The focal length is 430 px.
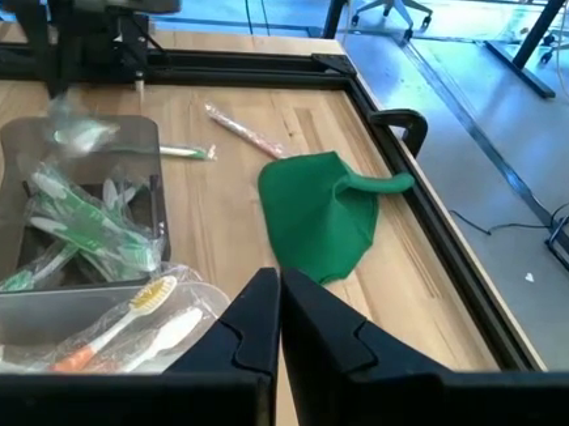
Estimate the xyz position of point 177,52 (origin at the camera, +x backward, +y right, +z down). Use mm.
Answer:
(-632, -164, -245)

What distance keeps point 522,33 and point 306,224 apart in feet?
13.310

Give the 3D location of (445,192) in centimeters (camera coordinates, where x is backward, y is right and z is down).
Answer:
(-201.7, 73.1, -9.4)

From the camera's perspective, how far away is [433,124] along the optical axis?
2459mm

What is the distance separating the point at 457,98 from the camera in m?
2.731

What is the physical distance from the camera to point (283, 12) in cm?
315.8

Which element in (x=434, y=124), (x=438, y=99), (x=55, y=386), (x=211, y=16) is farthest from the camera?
(x=211, y=16)

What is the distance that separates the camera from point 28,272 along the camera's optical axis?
30.7cm

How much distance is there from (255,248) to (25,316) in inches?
8.30

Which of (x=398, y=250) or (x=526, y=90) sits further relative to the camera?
(x=526, y=90)

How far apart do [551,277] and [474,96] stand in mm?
1460

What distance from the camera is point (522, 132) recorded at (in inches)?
100.73

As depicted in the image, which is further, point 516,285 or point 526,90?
point 526,90

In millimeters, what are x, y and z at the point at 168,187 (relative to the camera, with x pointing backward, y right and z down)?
(-455, -128, -28)

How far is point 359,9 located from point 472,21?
1.021 metres

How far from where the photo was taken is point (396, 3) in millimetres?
3503

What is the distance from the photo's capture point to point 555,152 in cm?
245.7

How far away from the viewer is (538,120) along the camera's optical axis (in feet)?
8.849

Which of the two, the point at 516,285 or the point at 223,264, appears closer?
the point at 223,264

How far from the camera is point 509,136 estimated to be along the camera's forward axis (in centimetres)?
249.7

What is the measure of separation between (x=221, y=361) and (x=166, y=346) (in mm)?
200

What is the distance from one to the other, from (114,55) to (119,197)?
10.80 inches

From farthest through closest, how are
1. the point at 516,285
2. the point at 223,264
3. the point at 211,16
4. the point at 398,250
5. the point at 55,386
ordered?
the point at 211,16
the point at 516,285
the point at 398,250
the point at 223,264
the point at 55,386
